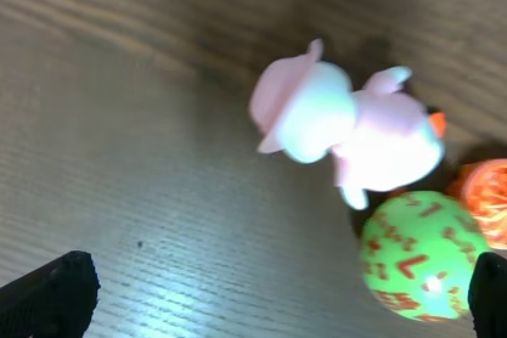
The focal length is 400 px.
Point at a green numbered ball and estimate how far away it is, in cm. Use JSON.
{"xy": [423, 238], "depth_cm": 18.5}
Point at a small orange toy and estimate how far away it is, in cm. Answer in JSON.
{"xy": [499, 187], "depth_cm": 22.4}
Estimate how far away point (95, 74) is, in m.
0.228
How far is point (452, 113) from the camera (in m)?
0.249
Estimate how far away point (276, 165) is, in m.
0.237
